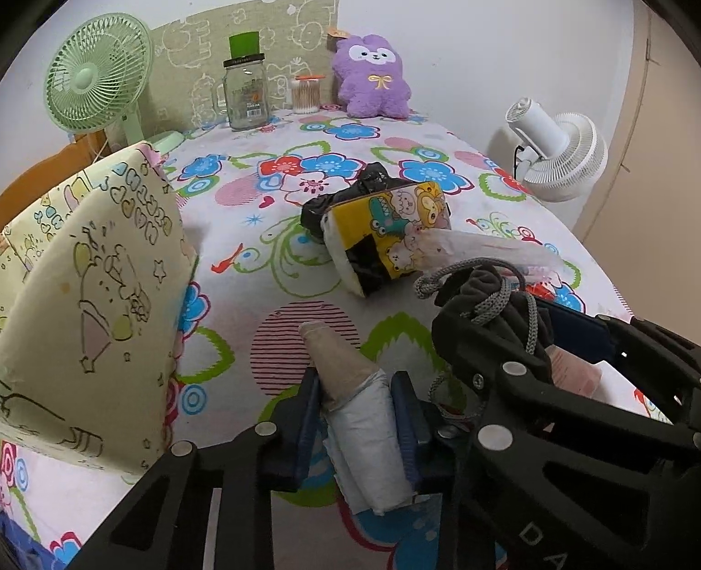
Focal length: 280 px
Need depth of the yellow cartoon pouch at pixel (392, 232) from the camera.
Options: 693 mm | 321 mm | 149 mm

149 mm

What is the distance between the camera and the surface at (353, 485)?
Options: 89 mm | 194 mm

89 mm

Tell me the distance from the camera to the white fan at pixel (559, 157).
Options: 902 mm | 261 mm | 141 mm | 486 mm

486 mm

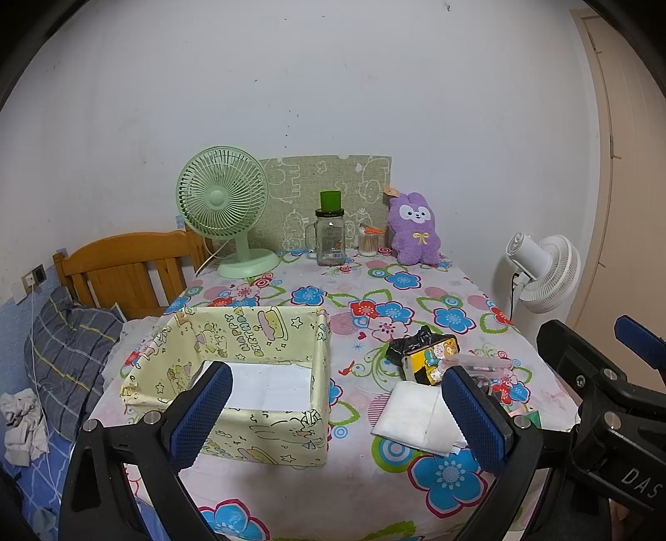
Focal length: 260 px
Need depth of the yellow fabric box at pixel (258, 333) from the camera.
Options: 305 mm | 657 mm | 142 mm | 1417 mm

305 mm

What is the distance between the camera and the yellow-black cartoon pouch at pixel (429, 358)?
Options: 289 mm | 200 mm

289 mm

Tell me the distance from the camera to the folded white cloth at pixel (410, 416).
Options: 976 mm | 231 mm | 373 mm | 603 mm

231 mm

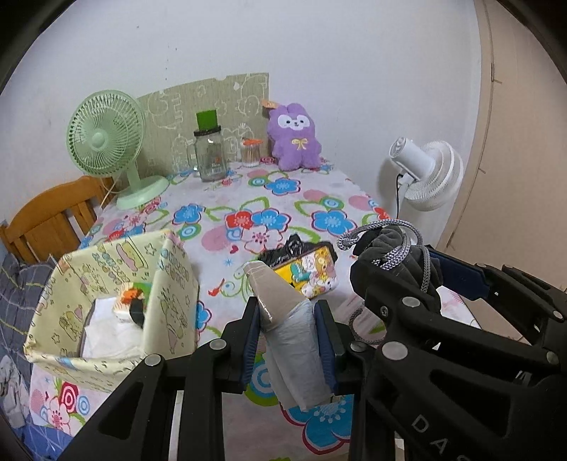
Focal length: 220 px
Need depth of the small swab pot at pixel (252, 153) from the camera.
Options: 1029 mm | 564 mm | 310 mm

564 mm

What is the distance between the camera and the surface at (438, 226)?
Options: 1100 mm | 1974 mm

1100 mm

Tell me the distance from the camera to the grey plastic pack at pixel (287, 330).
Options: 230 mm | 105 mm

105 mm

